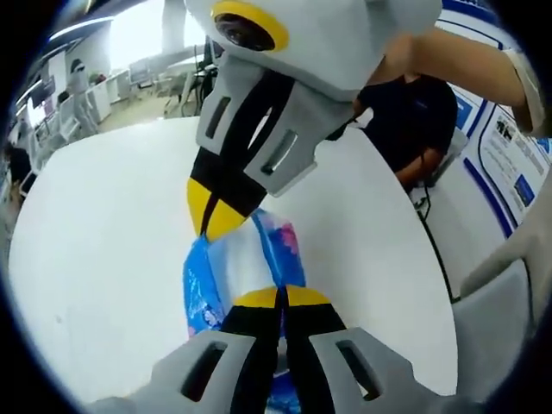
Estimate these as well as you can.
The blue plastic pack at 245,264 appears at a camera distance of 179 mm.
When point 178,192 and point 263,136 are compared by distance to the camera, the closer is point 263,136.
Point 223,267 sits 172 mm from the camera.
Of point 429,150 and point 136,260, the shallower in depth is point 136,260.
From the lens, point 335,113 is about 74 mm away.
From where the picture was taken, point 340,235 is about 219 mm away.
